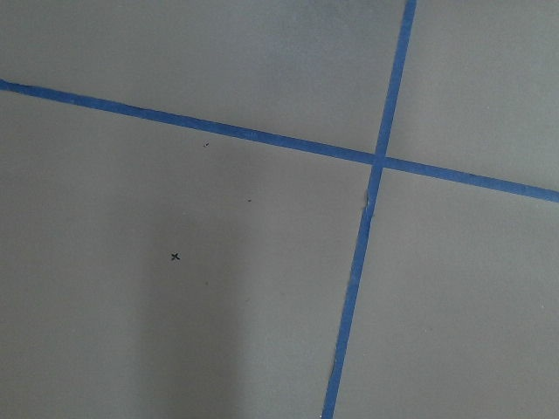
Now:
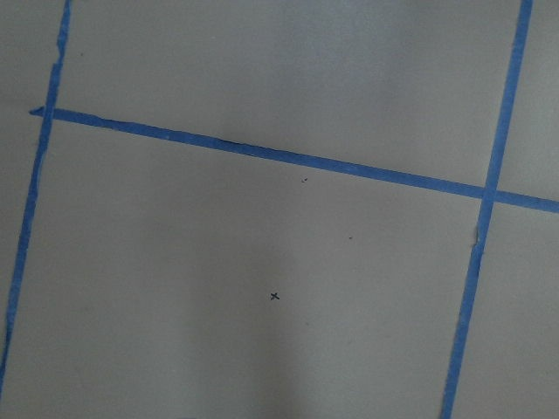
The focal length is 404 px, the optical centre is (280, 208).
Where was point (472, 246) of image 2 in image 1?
[362, 209]
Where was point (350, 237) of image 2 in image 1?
[249, 200]
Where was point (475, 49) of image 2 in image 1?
[366, 25]
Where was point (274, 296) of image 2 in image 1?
[175, 256]
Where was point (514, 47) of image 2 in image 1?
[402, 24]
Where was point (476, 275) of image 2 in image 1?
[366, 236]
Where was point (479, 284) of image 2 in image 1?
[368, 244]
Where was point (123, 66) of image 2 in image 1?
[30, 32]
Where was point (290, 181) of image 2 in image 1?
[192, 145]
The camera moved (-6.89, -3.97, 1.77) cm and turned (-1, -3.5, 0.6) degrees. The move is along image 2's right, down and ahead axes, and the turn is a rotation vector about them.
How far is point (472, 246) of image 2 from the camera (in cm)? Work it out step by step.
In image 1: (362, 209)
Lens distortion: small
With the camera's turn undone = (362, 209) rotated by (1, 3.5, -0.6) degrees = (388, 201)
Shift in x = 388 - 472 = -84 px
Pixels from centre = 388 - 280 = 108 px
Depth = (focal length * move right - pixels from centre * move ahead) / shift = (404 * (-6.89) - 108 * 1.77) / (-84) = (-2783.56 - 191.16) / (-84) = -2974.72 / (-84) = 35.4 cm
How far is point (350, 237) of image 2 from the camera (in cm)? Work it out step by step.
In image 1: (249, 200)
Lens distortion: small
With the camera's turn undone = (249, 200) rotated by (1, 3.5, -0.6) degrees = (274, 193)
Shift in x = 274 - 350 = -76 px
Pixels from centre = 274 - 280 = -6 px
Depth = (focal length * move right - pixels from centre * move ahead) / shift = (404 * (-6.89) - (-6) * 1.77) / (-76) = (-2783.56 - (-10.62)) / (-76) = -2772.94 / (-76) = 36.5 cm
